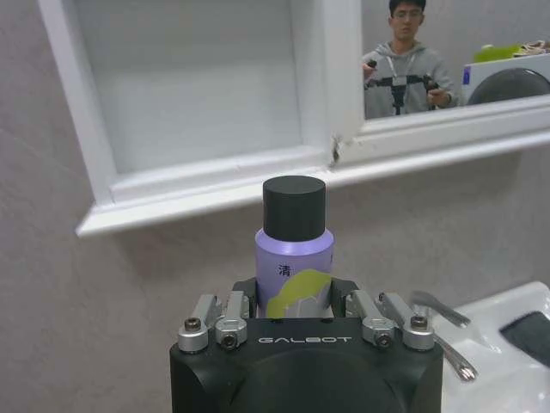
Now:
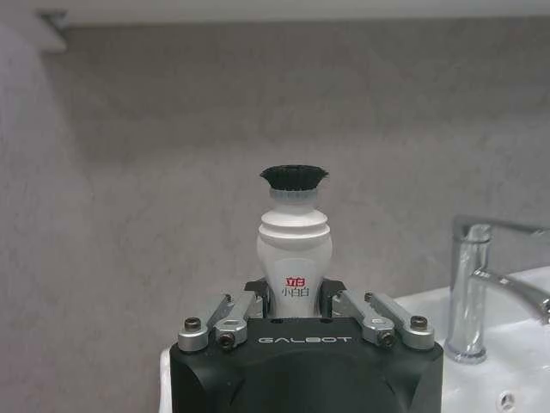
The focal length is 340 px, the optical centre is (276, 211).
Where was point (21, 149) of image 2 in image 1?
[99, 292]
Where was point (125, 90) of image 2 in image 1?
[175, 239]
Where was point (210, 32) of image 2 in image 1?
hidden
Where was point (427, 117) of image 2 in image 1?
[401, 221]
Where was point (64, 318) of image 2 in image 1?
[138, 397]
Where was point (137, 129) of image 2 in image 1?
[185, 265]
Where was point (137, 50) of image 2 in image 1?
hidden
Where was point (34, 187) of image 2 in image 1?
[111, 315]
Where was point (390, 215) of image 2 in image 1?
[370, 293]
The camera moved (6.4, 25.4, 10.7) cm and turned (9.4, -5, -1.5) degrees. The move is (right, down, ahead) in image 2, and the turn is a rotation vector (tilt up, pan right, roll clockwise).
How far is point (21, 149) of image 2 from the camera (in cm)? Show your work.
Same point in image 1: (99, 292)
Lens distortion: small
With the camera's turn undone = (99, 292) rotated by (-9.4, 5, 1.5) degrees = (124, 345)
Parallax in y = 345 - 149 = 196 px
Pixels from centre = 345 - 211 = 134 px
Depth = (focal length * move down - pixels from centre * move ahead) / parallax = (340 * 25.4 - 134 * 10.7) / 196 = (8636 - 1433.8) / 196 = 7202.2 / 196 = 36.7 cm
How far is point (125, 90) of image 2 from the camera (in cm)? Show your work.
Same point in image 1: (175, 239)
Lens distortion: small
With the camera's turn undone = (175, 239) rotated by (-9.4, 5, 1.5) degrees = (203, 293)
Parallax in y = 293 - 90 = 203 px
Pixels from centre = 293 - 211 = 82 px
Depth = (focal length * move down - pixels from centre * move ahead) / parallax = (340 * 25.4 - 82 * 10.7) / 203 = (8636 - 877.4) / 203 = 7758.6 / 203 = 38.2 cm
